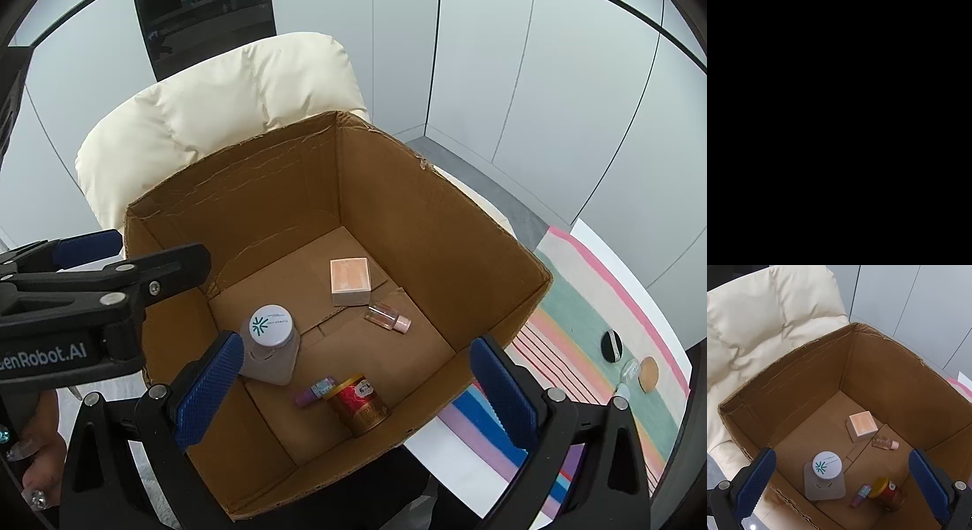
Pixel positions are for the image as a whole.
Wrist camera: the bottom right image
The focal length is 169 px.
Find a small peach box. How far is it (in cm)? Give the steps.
Pixel: (861, 425)
Opposite edges: (857, 413), (865, 438)
Apparent size = √((865 - 857)² + (438 - 413)²) = 26 px
Real size ≈ 5.8 cm
Depth = focal length · real size / apparent size = 169 · 5.8 / 26 = 37.7 cm
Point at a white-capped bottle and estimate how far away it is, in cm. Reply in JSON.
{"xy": [827, 468], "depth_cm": 30.3}
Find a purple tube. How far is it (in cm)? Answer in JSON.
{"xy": [860, 495], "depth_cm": 30.8}
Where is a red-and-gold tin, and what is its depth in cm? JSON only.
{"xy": [888, 493], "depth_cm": 28.6}
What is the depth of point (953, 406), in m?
0.256
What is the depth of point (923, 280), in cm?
76.4
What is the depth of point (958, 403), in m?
0.245
